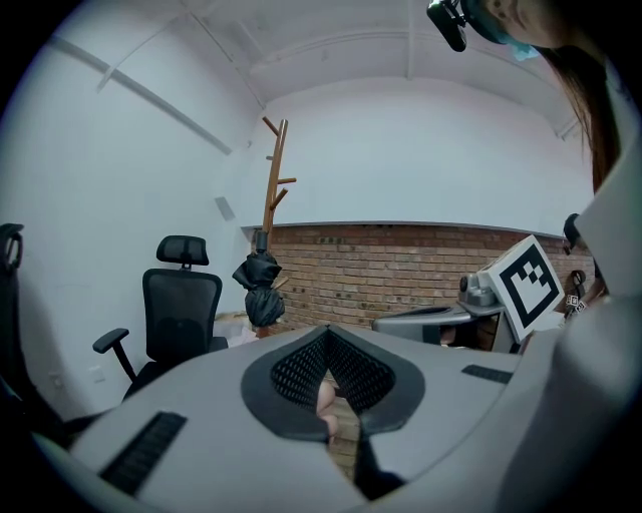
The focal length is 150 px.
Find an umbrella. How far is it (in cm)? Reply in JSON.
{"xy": [257, 273], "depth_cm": 38.9}
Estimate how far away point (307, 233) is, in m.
1.23
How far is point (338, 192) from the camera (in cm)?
101.5
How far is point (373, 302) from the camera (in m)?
1.02
